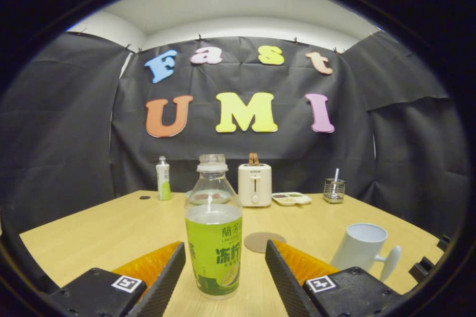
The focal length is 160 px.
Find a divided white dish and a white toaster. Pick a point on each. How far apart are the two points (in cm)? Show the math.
Divided white dish: at (292, 198), depth ≈ 60.7 cm
White toaster: at (254, 184), depth ≈ 55.0 cm
Difference across the image ≈ 18.1 cm
Depth difference = 60.7 − 55.0 = 5.7 cm
Distance = √(difference across the image² + depth difference²) = √(18.1² + 5.7²) = 19.0 cm
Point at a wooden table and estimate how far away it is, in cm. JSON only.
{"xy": [116, 231], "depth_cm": 33.8}
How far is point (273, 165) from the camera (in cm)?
80.8
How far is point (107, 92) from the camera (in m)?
0.691
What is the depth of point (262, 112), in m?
0.801
